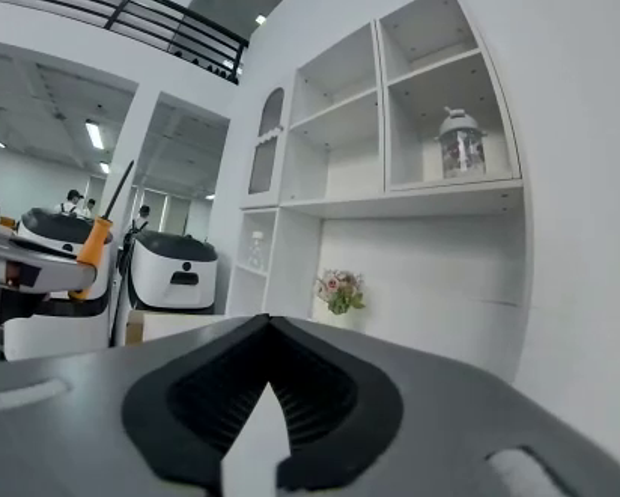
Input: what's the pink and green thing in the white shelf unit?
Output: It's a small bunch of flowers with green leaves.
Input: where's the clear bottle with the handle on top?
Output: It's on a shelf in the upper right part of the white wall unit.
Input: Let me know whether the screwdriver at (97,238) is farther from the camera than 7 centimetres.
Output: Yes
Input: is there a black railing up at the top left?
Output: Yes, a black railing runs along the upper level at the top left.
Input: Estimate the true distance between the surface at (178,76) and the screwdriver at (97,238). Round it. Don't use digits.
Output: Two hundred twenty-seven centimetres
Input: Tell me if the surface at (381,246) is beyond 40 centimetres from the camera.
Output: Yes
